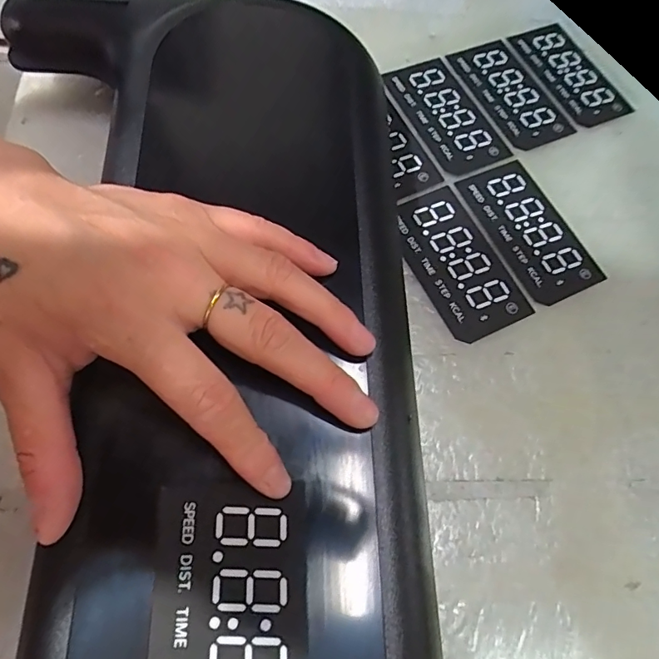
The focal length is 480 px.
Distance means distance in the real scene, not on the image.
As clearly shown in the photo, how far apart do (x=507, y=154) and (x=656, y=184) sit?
0.311 ft

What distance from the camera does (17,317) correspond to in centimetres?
15.5

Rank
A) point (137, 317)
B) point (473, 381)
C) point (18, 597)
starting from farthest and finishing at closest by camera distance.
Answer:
point (473, 381)
point (18, 597)
point (137, 317)

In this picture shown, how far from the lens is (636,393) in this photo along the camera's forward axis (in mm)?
254

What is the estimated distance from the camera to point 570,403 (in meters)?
0.248

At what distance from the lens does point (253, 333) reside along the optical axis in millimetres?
163

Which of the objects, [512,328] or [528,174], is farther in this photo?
[528,174]

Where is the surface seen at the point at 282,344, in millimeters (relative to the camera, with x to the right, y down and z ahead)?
(-16, 5, 165)

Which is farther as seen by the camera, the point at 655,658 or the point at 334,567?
the point at 655,658

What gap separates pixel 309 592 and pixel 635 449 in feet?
0.596

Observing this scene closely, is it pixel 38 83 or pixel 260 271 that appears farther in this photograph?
pixel 38 83

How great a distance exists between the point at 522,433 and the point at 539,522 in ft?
0.134

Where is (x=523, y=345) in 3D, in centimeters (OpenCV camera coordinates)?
(10.3, 0.9, 25.5)

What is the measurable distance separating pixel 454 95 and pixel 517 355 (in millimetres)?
183

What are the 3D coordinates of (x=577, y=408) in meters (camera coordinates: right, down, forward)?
(0.128, 0.041, 0.248)

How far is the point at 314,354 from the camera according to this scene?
0.559ft

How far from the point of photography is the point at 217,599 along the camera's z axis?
0.512 ft

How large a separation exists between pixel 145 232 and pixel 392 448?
11.7cm

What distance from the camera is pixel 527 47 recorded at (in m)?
0.360

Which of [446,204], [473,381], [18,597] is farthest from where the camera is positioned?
[446,204]

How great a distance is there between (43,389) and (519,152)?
292mm

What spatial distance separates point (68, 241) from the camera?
157 millimetres

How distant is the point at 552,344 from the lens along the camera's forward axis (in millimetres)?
258
